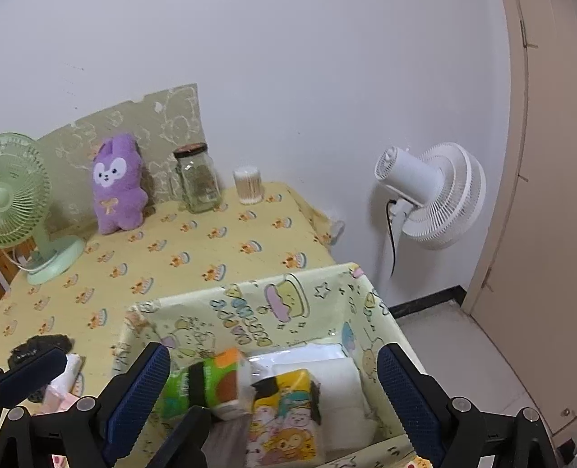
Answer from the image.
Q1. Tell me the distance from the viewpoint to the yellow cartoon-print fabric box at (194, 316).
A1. 208mm.

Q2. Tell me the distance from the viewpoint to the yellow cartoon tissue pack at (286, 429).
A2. 143mm.

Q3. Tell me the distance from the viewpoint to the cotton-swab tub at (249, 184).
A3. 569mm.

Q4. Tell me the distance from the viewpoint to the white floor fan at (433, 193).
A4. 600mm.

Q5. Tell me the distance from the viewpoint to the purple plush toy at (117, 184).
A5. 508mm.

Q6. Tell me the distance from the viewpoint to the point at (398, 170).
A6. 579mm.

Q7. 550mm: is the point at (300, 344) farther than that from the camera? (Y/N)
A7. N.

